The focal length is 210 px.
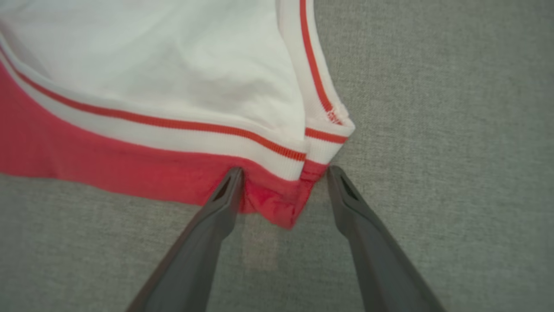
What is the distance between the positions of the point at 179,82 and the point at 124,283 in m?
0.100

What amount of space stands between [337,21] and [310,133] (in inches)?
2.76

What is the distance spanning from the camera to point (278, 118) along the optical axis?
4.05 inches

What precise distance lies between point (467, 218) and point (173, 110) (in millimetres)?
150

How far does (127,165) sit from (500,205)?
7.10 inches

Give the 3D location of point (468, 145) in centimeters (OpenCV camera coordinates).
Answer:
(9.5, -0.5, 10.3)

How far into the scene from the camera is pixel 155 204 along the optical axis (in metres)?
0.103

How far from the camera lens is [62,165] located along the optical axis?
4.14 inches

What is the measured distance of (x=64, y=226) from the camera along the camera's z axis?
0.338 ft

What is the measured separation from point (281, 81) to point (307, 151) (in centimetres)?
3.7

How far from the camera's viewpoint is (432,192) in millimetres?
99

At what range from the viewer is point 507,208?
0.097 m

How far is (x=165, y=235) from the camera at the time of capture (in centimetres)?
10.0

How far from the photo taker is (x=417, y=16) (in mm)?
120

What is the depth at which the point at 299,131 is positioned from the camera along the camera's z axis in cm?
10.0

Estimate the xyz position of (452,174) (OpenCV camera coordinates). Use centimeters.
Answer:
(8.4, 0.9, 10.1)

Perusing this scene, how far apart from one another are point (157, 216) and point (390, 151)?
116 millimetres

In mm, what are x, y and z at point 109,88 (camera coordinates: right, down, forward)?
(-87, -35, 109)
